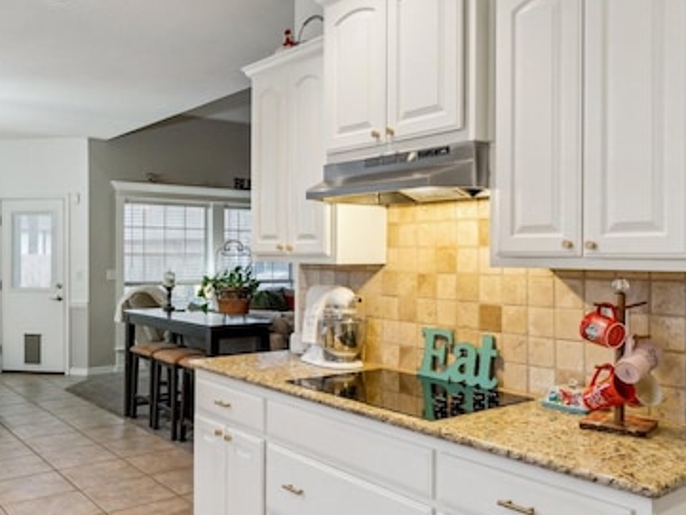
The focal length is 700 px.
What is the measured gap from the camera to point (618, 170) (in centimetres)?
187

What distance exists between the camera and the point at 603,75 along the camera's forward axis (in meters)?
1.90

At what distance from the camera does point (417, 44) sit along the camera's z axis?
2.33 metres

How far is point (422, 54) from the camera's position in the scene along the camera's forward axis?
2311 millimetres

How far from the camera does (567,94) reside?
1.98 metres

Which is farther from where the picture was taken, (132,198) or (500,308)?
(132,198)

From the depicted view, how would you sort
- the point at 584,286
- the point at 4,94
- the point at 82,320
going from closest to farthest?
the point at 584,286, the point at 4,94, the point at 82,320

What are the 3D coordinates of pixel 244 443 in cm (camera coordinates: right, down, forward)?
(-39, 72, 270)

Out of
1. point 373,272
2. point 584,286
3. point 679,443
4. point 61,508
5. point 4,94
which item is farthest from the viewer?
point 4,94

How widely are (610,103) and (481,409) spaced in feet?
3.20

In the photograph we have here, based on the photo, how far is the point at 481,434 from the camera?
74.2 inches

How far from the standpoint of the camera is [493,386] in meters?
2.48

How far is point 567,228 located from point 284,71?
1563 mm

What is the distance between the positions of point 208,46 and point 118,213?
12.4 feet

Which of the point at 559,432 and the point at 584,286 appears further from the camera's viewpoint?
the point at 584,286

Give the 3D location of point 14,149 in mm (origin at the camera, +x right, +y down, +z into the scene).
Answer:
(-3562, -1174, 7335)

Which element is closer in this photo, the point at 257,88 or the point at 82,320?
the point at 257,88

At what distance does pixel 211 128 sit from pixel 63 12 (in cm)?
456

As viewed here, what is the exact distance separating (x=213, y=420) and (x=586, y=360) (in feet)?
4.90

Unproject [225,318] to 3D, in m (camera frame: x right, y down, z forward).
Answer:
(-0.84, 0.43, 4.90)

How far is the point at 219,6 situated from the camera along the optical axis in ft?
11.6

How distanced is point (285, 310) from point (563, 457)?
477cm

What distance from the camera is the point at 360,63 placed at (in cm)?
254
